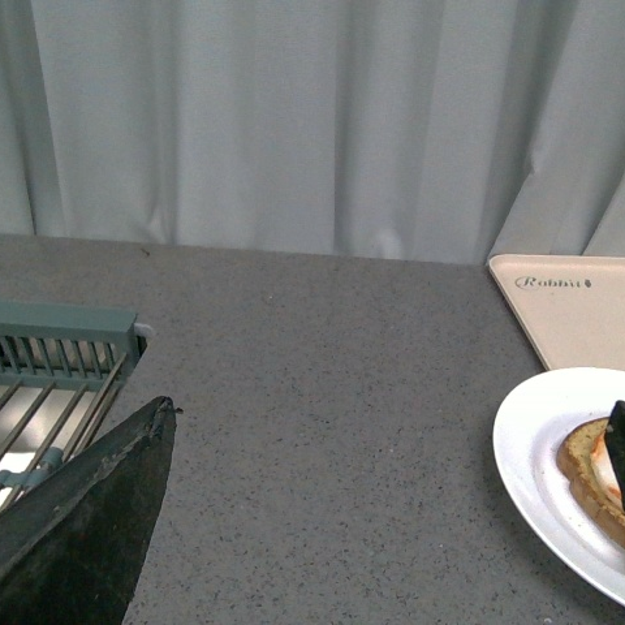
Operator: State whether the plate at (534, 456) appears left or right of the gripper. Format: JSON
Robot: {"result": "right"}
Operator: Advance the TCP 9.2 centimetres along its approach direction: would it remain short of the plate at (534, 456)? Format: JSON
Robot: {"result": true}
